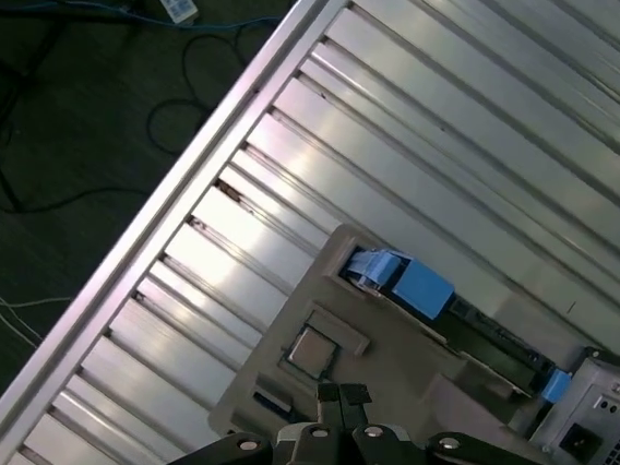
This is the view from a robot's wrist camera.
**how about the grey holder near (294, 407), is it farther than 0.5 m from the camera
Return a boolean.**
false

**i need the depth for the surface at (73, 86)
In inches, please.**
47.4 in

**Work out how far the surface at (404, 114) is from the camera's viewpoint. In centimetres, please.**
38.8 cm

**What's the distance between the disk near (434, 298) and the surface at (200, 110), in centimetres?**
113.2 cm

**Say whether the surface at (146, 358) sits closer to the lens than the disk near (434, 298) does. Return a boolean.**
false

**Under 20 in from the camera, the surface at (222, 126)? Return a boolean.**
true

